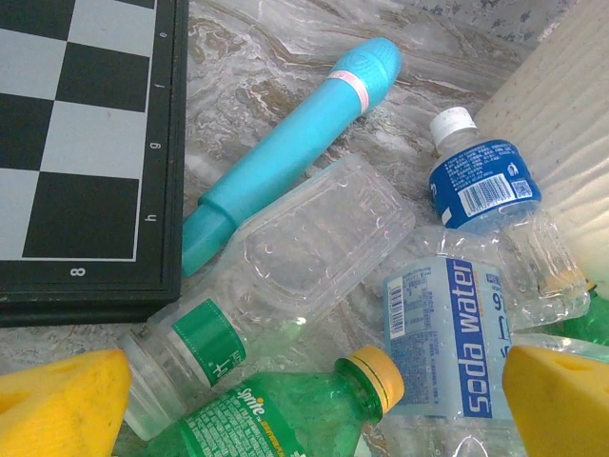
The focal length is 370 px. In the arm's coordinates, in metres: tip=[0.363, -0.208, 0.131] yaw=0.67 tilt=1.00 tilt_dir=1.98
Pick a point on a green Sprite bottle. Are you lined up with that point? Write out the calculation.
Green Sprite bottle: at (276, 424)
Where the gripper would land if lowered vertically: (256, 391)
Error right in the picture ≈ 0.006 m
Error up in the picture ≈ -0.011 m
Picture right, in the arm's axes = (cos(yaw), sin(yaw)) = (cos(0.67), sin(0.67)) = (0.784, 0.621)
Picture up, in the arm's axes = (-sin(yaw), cos(yaw)) = (-0.621, 0.784)
Move = error right × picture right + error up × picture up = 0.006 × (0.784, 0.621) + (-0.011) × (-0.621, 0.784) = (0.012, -0.005) m
Target = tip + move = (0.363, -0.208) + (0.012, -0.005) = (0.375, -0.213) m
Distance to move = √(0.012² + (-0.005)²) = 0.013 m
Lined up (within 0.02 m)? 0.013 < 0.02, so yes
